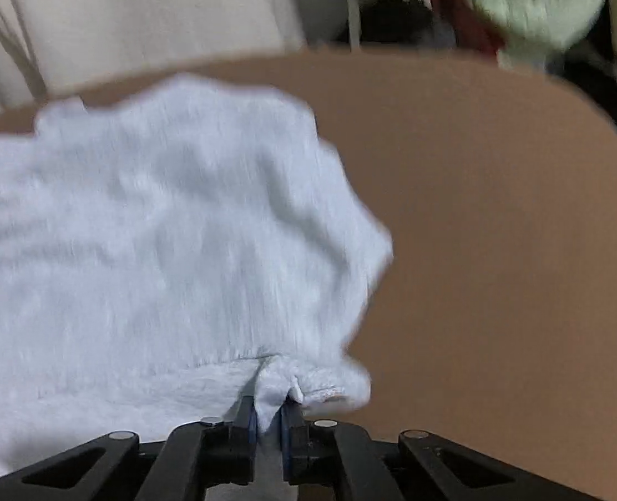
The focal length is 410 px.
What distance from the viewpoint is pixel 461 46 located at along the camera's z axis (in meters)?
0.77

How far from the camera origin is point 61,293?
18.6cm

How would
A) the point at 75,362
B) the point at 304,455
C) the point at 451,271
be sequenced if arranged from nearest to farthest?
1. the point at 304,455
2. the point at 75,362
3. the point at 451,271

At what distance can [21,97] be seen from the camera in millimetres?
688

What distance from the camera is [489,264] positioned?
0.21m

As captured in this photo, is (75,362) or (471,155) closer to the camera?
(75,362)

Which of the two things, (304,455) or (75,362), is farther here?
(75,362)

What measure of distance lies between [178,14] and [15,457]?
71.4cm

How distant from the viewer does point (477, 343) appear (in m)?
0.18

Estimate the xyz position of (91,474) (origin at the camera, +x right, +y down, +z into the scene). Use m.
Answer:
(-0.041, 0.041, 0.062)

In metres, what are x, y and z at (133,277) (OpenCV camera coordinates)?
(-0.086, 0.012, 0.192)

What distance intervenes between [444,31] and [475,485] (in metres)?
0.89

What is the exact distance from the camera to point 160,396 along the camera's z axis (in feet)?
0.49

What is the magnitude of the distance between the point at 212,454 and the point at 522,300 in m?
0.18

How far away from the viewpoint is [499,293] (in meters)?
0.20

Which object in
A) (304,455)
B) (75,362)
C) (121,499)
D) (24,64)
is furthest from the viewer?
(24,64)

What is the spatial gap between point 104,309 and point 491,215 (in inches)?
8.80

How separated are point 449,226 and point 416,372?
0.10 metres

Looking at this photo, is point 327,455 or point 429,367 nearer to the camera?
point 327,455

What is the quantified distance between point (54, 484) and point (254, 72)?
412mm

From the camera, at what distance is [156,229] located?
21.0 centimetres

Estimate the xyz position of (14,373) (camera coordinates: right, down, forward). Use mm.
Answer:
(-141, 54, 156)

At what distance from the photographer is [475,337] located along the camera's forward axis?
18.6 cm
